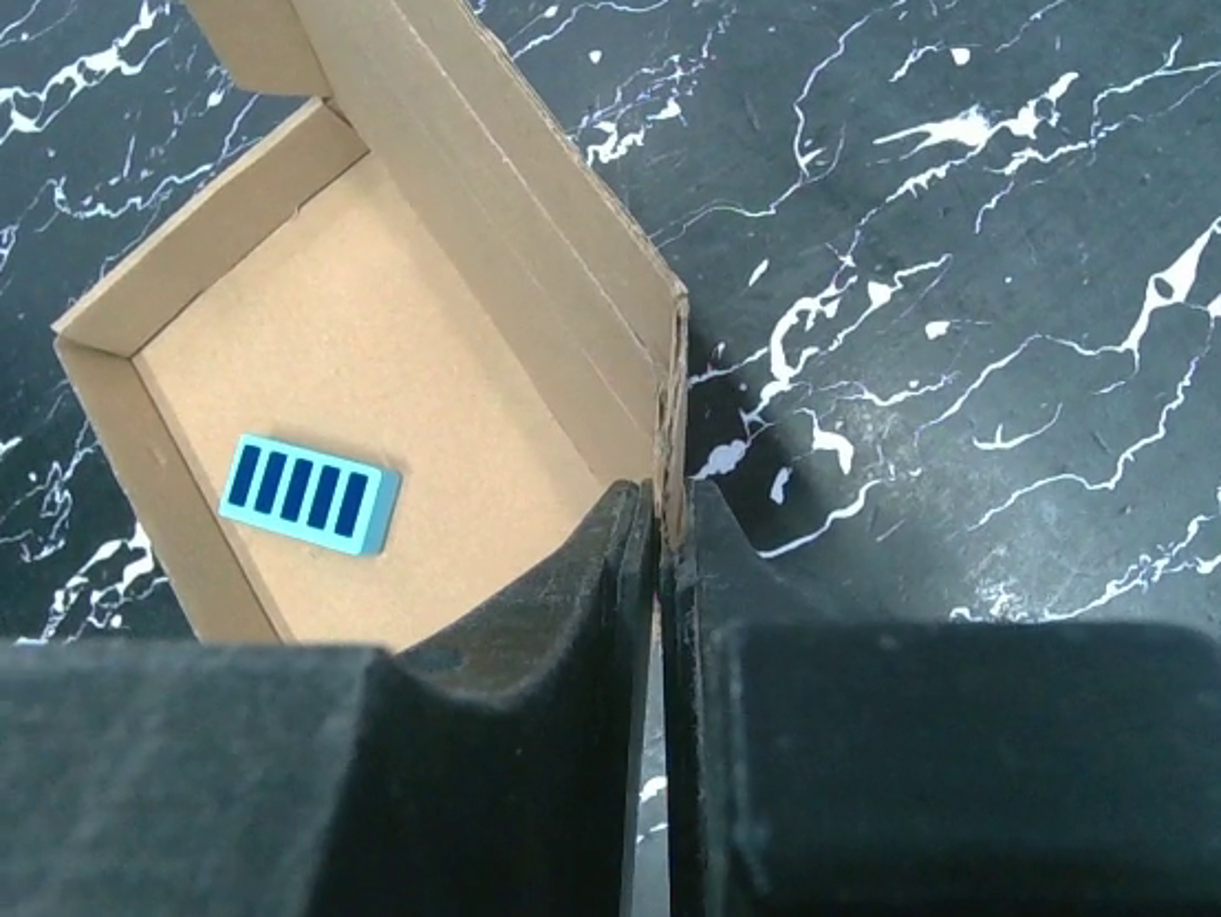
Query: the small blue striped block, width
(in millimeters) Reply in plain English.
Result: Roughly 29 mm.
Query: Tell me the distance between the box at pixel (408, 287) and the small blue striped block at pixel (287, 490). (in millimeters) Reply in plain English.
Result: That's roughly 81 mm.
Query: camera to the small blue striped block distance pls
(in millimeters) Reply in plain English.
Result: Looks like 291 mm.
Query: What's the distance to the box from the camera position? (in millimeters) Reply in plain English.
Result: That's 309 mm.
